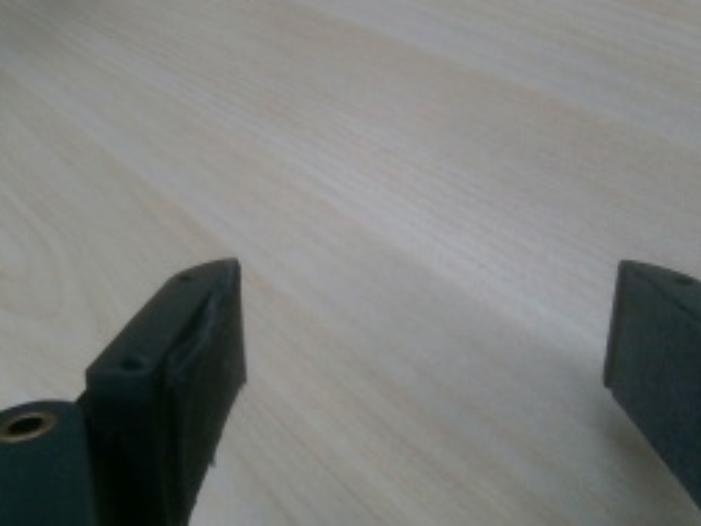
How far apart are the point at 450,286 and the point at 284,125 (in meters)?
0.078

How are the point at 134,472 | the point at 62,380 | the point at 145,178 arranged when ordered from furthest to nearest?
the point at 145,178
the point at 62,380
the point at 134,472

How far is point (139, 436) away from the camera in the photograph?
67mm

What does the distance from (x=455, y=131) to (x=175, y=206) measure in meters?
0.089

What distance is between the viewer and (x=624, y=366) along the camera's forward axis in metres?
0.091

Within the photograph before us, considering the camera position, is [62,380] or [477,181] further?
[62,380]

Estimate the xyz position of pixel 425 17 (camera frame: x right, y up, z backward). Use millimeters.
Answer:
(23, 75, -183)

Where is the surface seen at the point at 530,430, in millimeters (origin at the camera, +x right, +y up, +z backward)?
(37, -34, -121)

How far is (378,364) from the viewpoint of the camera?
0.140 m

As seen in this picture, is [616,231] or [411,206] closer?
[616,231]

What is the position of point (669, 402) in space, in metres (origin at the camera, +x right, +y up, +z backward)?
(0.044, -0.019, -0.081)

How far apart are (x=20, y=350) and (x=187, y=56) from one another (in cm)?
11.5

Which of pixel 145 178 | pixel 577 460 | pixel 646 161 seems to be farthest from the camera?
pixel 145 178

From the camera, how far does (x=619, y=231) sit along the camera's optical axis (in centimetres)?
13.2

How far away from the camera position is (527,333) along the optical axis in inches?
5.12

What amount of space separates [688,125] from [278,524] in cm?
13.0

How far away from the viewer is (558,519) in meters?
0.113

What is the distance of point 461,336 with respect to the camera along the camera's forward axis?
13.5cm

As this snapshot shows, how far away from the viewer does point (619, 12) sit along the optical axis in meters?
0.157

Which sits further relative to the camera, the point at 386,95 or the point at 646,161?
the point at 386,95

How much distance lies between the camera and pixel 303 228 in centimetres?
16.6

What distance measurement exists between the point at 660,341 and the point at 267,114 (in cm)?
14.1

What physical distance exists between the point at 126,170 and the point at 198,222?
43 millimetres
